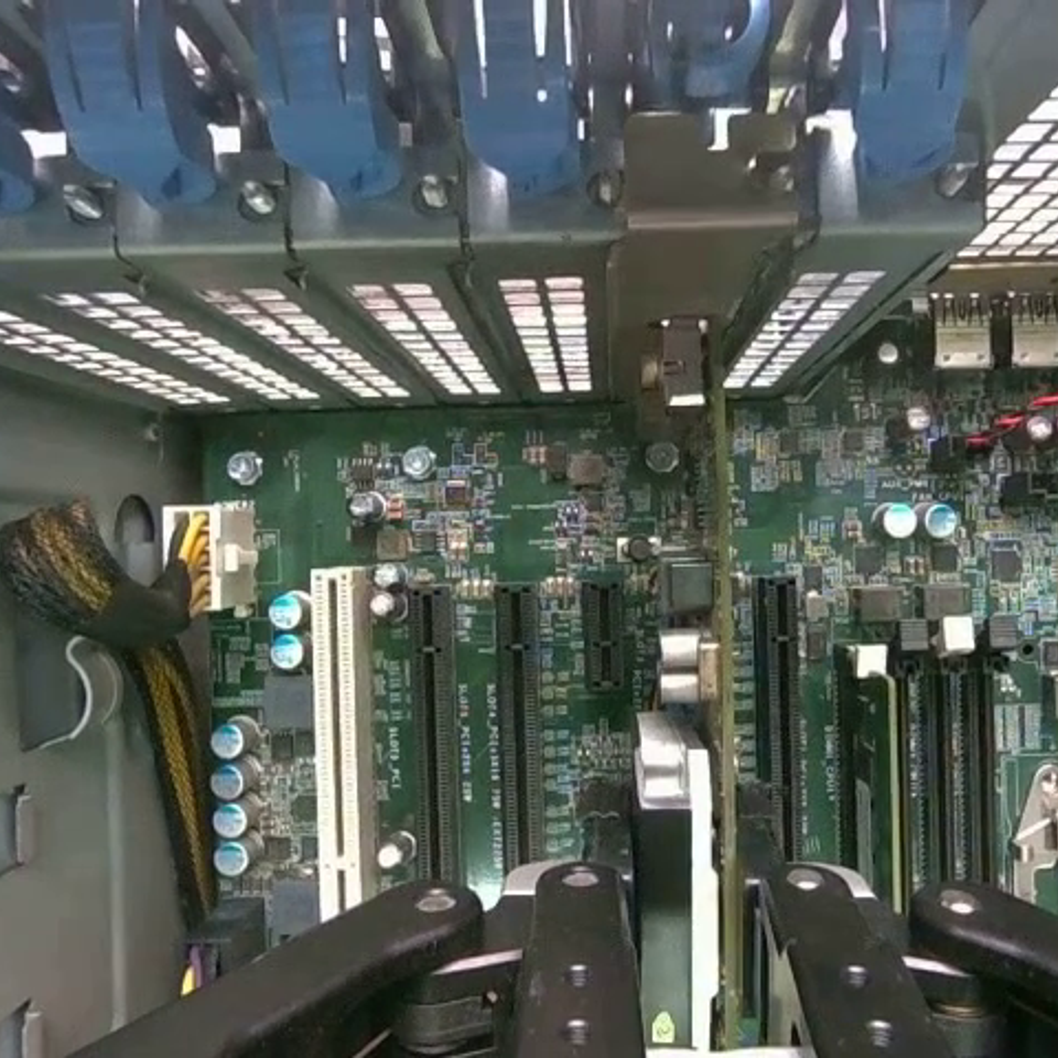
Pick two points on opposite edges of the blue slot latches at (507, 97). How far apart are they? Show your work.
Physical size ≈ 1.2 cm
Opposite edges: (462, 101), (574, 93)
Size in the image = √((574 - 462)² + (101 - 93)²) = 112 px
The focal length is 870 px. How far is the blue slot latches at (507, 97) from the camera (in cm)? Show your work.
Depth = focal length × physical size / size in the image = 870 × 1.2 / 112 = 9.3 cm
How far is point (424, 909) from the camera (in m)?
0.096
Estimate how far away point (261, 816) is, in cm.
20.6
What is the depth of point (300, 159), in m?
0.092
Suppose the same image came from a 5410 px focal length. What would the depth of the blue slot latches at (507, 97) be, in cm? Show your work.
Depth = focal length × physical size / size in the image = 5410 × 1.2 / 112 = 58.0 cm
